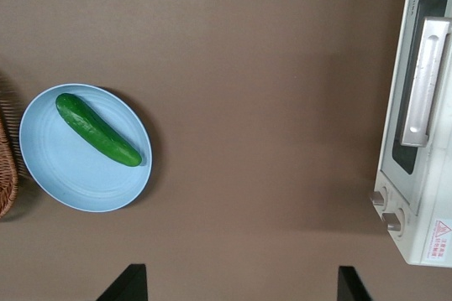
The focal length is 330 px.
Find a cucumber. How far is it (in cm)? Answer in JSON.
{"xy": [97, 129], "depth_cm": 51.4}
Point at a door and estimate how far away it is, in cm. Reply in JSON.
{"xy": [410, 104], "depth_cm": 34.3}
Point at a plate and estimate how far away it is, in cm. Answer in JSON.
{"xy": [55, 179], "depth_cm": 56.8}
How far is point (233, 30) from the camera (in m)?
0.504
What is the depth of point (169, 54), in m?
0.517
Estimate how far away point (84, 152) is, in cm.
56.1
